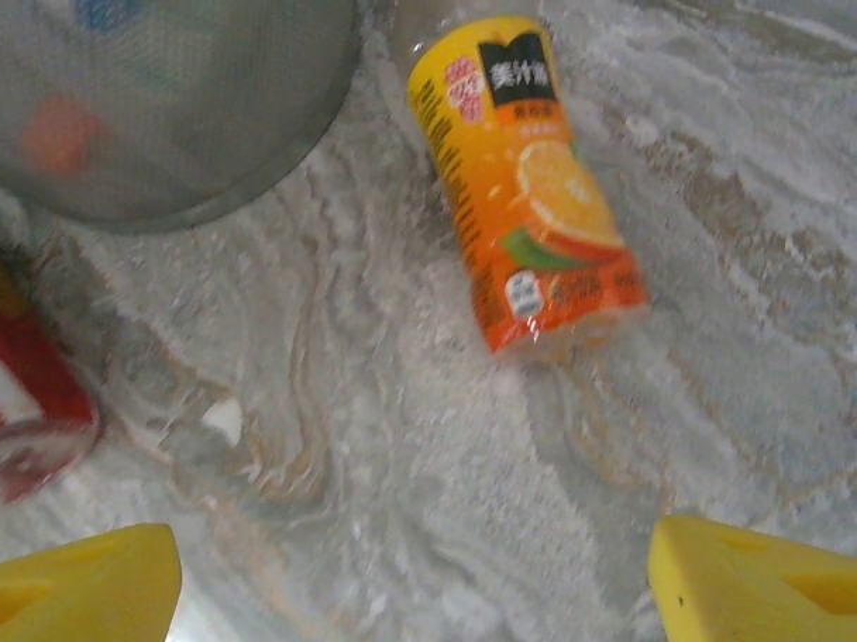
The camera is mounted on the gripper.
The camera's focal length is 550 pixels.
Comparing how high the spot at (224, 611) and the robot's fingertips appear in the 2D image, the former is lower.
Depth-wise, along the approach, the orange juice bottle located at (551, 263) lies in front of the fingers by 10.7 centimeters.
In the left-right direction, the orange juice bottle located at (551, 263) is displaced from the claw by 4.7 centimeters to the right.
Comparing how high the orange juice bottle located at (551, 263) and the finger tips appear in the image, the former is higher.
